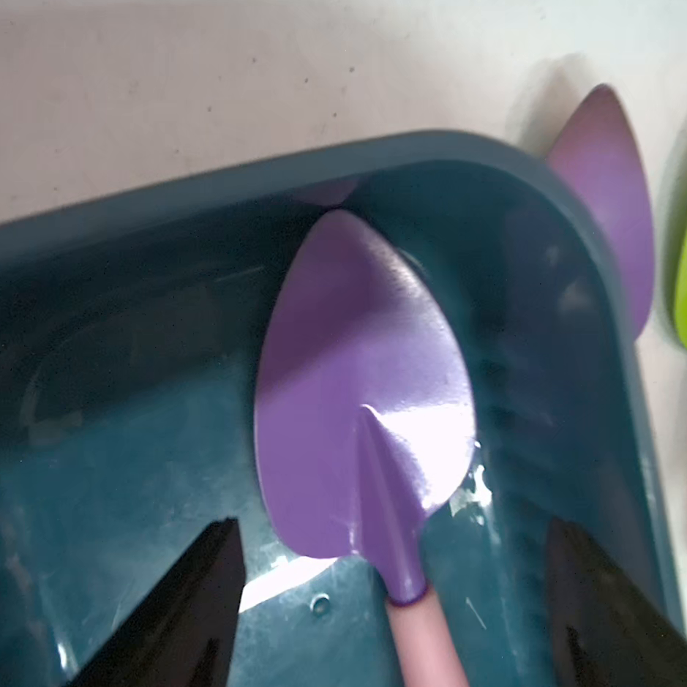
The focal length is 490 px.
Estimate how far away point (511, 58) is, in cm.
17.7
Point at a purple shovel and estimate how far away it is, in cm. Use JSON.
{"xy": [366, 410], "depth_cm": 15.4}
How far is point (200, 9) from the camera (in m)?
0.14
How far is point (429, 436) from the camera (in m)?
0.16
